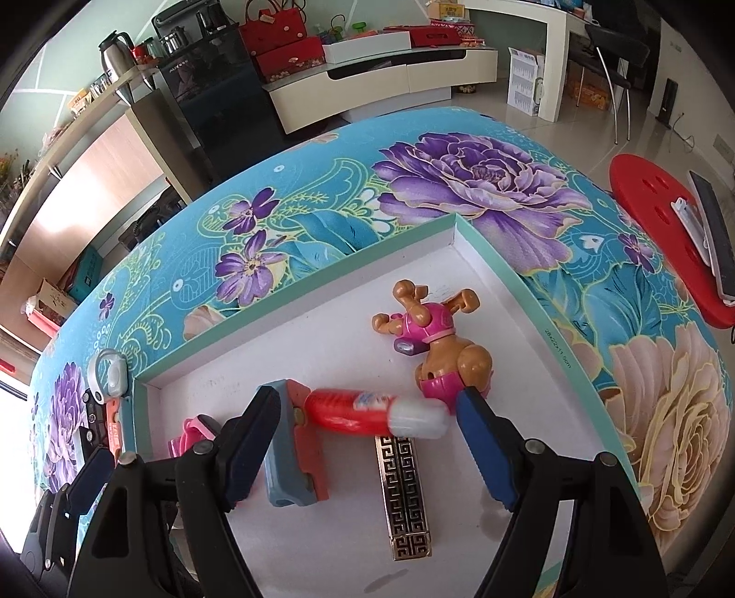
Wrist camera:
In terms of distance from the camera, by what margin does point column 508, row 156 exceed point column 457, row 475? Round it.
11 cm

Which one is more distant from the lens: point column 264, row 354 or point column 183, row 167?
point column 183, row 167

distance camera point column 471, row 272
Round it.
19 cm

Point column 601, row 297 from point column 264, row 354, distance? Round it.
25 cm

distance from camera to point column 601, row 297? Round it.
16 cm

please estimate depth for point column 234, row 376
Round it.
19 cm

